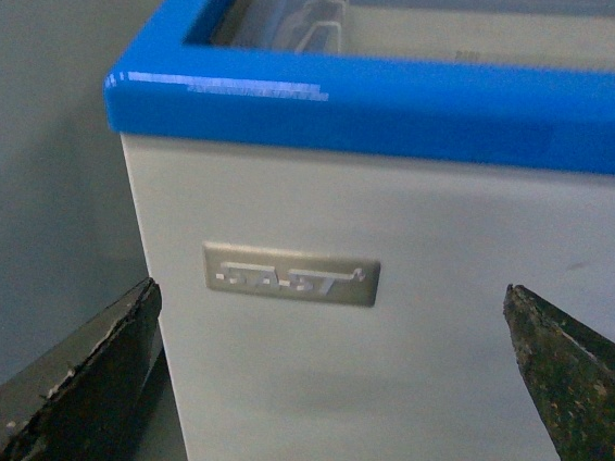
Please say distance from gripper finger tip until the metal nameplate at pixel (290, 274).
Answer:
around 3.8 inches
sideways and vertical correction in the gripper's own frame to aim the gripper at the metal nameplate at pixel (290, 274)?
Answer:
0.4 inches to the left / 2.2 inches down
